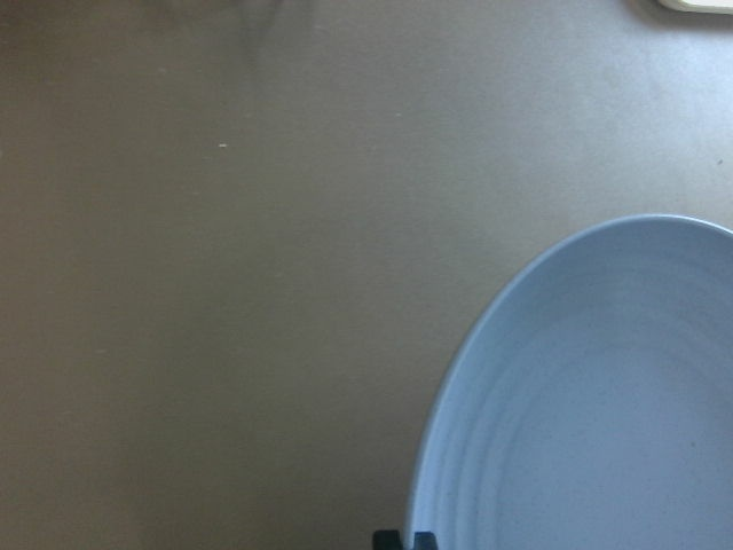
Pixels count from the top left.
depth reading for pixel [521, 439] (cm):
20.6
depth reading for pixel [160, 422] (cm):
19.7
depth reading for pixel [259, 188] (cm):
23.1
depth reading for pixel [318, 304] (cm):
23.3
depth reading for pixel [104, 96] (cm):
20.9
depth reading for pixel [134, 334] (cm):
19.8
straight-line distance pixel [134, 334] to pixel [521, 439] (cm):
15.2
